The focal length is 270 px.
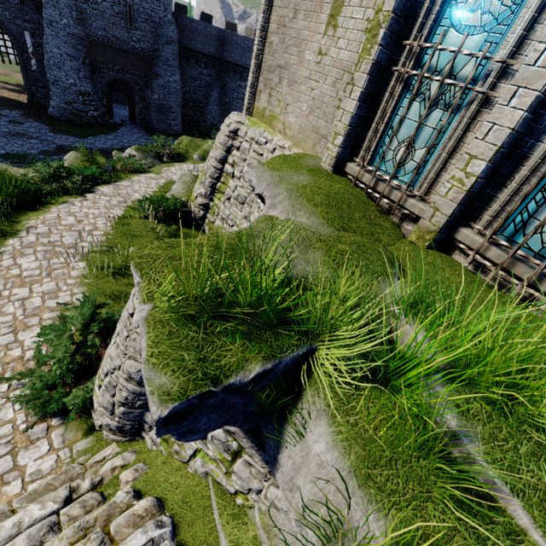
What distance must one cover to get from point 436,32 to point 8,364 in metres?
10.6

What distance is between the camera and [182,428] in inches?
83.0

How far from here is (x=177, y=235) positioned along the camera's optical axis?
34.4 ft

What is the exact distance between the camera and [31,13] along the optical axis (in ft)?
77.9

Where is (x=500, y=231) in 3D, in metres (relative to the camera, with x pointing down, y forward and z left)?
(-0.72, 4.75, -3.96)

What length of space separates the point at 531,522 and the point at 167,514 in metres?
4.04

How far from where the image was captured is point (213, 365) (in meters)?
2.23

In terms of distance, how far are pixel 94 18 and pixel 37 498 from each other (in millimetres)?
34269

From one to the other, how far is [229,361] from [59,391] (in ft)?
16.4

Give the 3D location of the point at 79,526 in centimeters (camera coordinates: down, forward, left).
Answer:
(337, 362, 256)

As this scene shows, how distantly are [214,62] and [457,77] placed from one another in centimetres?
3503

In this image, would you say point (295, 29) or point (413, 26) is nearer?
point (413, 26)

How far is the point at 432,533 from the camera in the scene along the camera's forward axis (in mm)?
1895

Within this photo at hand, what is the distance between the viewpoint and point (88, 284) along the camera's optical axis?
7.67m

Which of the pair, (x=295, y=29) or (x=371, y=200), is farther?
(x=295, y=29)

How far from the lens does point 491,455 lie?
221cm

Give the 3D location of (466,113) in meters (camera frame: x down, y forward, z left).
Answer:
(-2.78, 4.77, -3.38)

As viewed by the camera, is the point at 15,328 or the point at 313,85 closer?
the point at 15,328

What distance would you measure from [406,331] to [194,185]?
37.3 feet

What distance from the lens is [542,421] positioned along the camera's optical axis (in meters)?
2.31

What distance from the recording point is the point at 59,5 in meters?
21.9

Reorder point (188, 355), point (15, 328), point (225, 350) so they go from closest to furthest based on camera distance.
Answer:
point (188, 355)
point (225, 350)
point (15, 328)

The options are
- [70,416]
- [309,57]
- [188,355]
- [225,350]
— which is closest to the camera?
[188,355]
